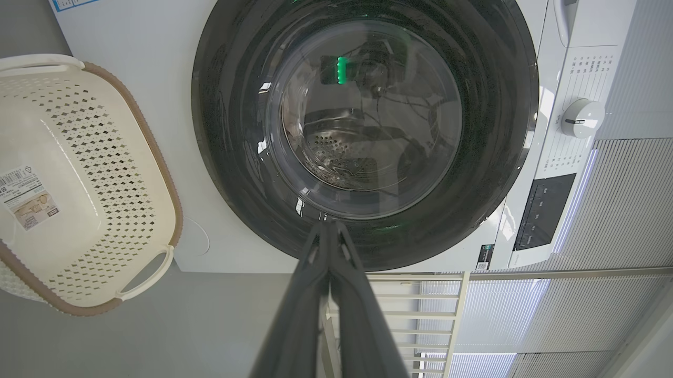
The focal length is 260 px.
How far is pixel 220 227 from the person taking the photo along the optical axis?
48.9cm

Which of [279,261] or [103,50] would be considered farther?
[279,261]

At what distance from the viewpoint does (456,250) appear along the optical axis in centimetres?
43.8

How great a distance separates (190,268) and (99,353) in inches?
7.85

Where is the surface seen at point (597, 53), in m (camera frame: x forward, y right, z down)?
(0.288, 0.319, -0.159)

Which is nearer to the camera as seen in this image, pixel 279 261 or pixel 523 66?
pixel 523 66

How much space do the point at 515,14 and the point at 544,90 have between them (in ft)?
0.361

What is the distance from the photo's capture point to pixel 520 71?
283 millimetres

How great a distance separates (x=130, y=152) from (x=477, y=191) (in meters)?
0.522

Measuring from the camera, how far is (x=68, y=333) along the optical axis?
0.347 meters

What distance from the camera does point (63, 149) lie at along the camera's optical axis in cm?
36.6

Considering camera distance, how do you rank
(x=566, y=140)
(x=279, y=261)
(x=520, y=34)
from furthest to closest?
1. (x=279, y=261)
2. (x=566, y=140)
3. (x=520, y=34)

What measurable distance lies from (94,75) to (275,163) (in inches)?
10.03

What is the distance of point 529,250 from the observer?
16.65 inches

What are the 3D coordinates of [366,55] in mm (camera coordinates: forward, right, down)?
(356, 45, -180)

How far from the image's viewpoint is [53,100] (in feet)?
1.065

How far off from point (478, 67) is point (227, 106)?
1.073 feet

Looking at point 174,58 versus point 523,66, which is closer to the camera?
point 523,66

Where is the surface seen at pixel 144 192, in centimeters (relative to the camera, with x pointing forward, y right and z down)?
(41.3, -31.4, 1.5)

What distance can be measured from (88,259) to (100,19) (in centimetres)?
35.2

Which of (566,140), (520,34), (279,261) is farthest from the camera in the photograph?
(279,261)

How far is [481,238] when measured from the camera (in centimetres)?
41.4

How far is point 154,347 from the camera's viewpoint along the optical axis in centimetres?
50.1
